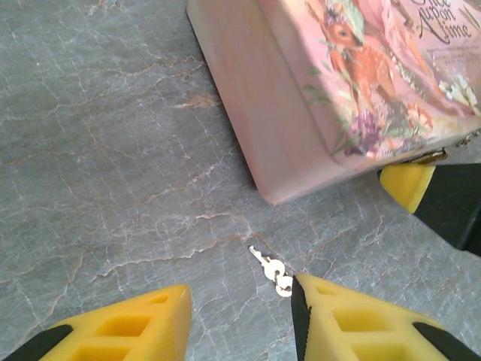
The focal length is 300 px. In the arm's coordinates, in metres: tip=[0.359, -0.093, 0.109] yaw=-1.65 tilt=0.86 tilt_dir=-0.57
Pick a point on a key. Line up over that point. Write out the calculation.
Key: at (272, 269)
Where the gripper would land: (164, 280)
Error right in the image: about 0.077 m
Error up in the image: about 0.005 m
Image right, in the arm's axes = (cos(yaw), sin(yaw)) = (cos(-1.65), sin(-1.65)) = (-0.079, -0.997)
Image up, in the arm's axes = (-sin(yaw), cos(yaw)) = (0.997, -0.079)
Move = error right * image right + error up * image up = 0.077 * (-0.079, -0.997) + 0.005 * (0.997, -0.079) = (-0.001, -0.077) m
New position = tip + move = (0.359, -0.093) + (-0.001, -0.077) = (0.358, -0.170) m
Length of the move = sqrt((-0.001)^2 + (-0.077)^2) = 0.077 m
Lined up before the move (within 0.02 m)? 0.077 >= 0.02, so no
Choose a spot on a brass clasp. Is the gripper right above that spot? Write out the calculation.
Brass clasp: at (432, 157)
Where the gripper would land: (164, 280)
Error right in the image: about 0.159 m
Error up in the image: about 0.077 m
Image right, in the arm's axes = (cos(yaw), sin(yaw)) = (cos(-1.65), sin(-1.65)) = (-0.079, -0.997)
Image up, in the arm's axes = (-sin(yaw), cos(yaw)) = (0.997, -0.079)
Move = error right * image right + error up * image up = 0.159 * (-0.079, -0.997) + 0.077 * (0.997, -0.079) = (0.064, -0.165) m
New position = tip + move = (0.359, -0.093) + (0.064, -0.165) = (0.423, -0.258) m
Length of the move = sqrt(0.064^2 + (-0.165)^2) = 0.177 m
Lined up (within 0.02 m)? 0.177 >= 0.02, so no
